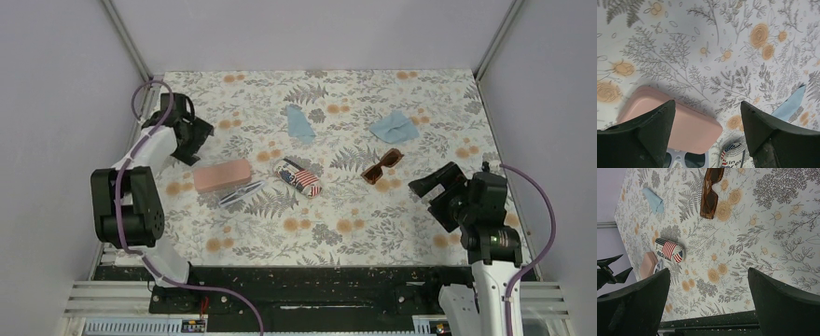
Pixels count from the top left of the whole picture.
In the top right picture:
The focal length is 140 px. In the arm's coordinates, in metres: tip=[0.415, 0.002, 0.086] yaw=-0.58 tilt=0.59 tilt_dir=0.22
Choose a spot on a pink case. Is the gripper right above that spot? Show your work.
Pink case: at (684, 122)
Spot straight below the gripper: (687, 78)
Offset right in the image ≈ -0.018 m
Offset up in the image ≈ -0.056 m
Image right, in the arm's axes = (cos(yaw), sin(yaw)) = (cos(-0.58), sin(-0.58)) = (0.836, -0.548)
Image up, in the arm's axes = (-sin(yaw), cos(yaw)) = (0.548, 0.836)
Move = offset right × image right + offset up × image up = -0.018 × (0.836, -0.548) + (-0.056) × (0.548, 0.836) = (-0.046, -0.037) m
New position = tip + move = (0.415, 0.002) + (-0.046, -0.037) = (0.369, -0.035) m
Length of the move = √((-0.046)² + (-0.037)²) = 0.059 m
Lined up (within 0.02 m)? 0.059 ≥ 0.02, so no
